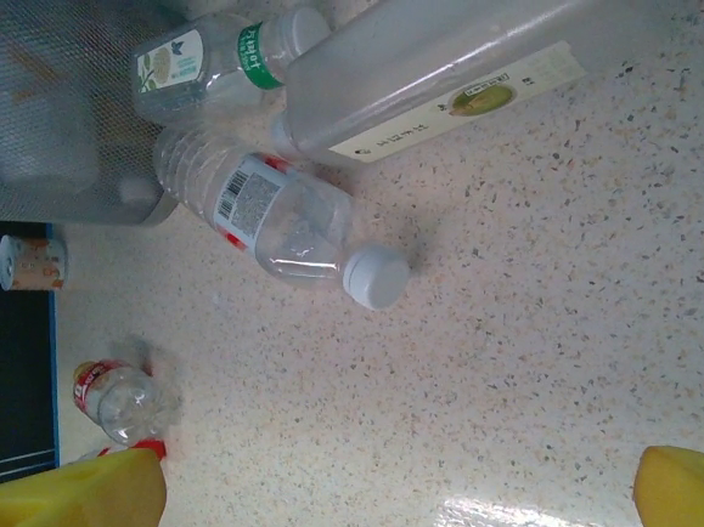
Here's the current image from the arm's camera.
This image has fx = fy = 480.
Which side edge, right or left, would the bin seen at (73, 109) leave the frame through if it took the longest horizontal path out?
[1] right
[2] left
Answer: [1] right
Would moving the gripper left in the camera's view bring it closer to the white-capped bottle seen at (292, 232)?
[1] yes
[2] no
Answer: [1] yes
